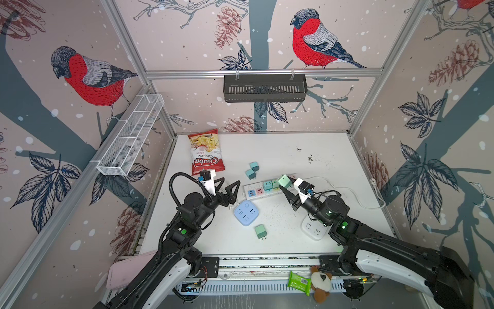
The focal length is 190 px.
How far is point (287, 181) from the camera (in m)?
0.691
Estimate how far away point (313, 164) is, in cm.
108.0
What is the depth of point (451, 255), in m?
0.442
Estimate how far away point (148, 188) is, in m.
1.010
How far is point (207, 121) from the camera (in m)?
1.219
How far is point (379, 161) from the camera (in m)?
0.987
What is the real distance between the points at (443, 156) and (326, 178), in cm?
46.4
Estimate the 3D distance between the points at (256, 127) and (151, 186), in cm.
72.1
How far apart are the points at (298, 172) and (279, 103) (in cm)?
42.3
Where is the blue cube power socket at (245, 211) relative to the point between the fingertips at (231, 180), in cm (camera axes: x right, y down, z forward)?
5.4, 16.8, 13.1
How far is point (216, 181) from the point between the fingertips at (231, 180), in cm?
5.9
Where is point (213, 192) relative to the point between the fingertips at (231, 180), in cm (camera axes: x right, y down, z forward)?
-5.0, 3.0, -8.8
